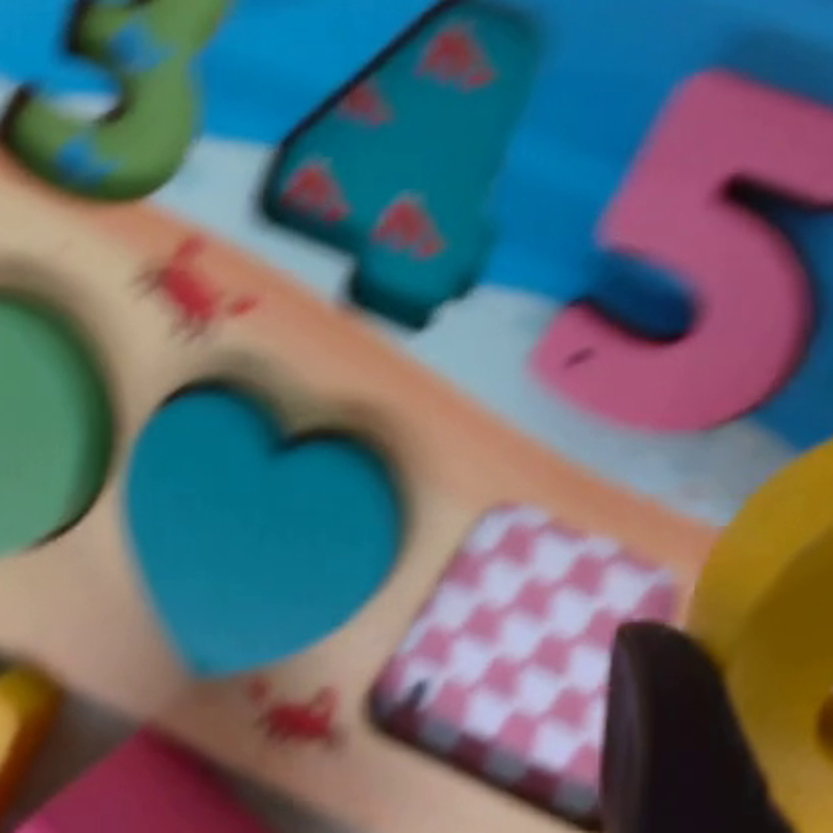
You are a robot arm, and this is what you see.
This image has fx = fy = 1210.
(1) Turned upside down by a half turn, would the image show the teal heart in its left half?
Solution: no
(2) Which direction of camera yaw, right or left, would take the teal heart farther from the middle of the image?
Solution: right
